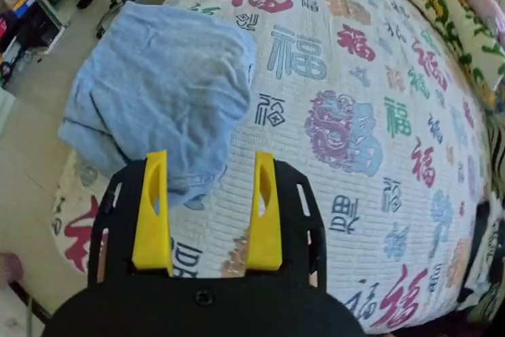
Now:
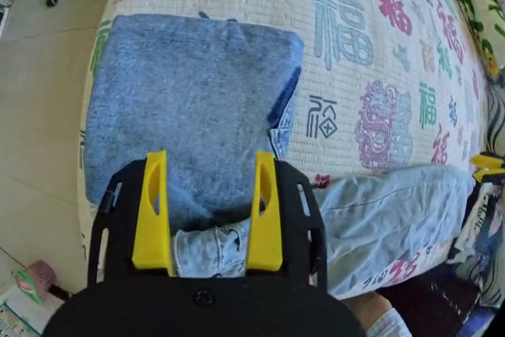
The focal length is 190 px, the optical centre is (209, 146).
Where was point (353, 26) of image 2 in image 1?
[307, 53]
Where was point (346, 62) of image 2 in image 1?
[297, 75]
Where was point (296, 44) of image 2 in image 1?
[241, 50]
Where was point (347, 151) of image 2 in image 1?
[297, 141]
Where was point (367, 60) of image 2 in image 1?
[319, 76]
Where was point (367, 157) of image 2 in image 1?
[322, 151]
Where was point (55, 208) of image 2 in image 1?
[45, 206]
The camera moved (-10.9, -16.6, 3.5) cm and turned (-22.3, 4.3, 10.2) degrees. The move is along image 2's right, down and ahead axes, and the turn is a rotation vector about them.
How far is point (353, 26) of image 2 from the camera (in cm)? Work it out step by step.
Same point in image 1: (307, 53)
Lens distortion: too large to triangulate
Depth by eye ≈ 24.2 cm
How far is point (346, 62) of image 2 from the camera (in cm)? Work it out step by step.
Same point in image 1: (297, 75)
Lens distortion: too large to triangulate
Depth by eye ≈ 25.1 cm
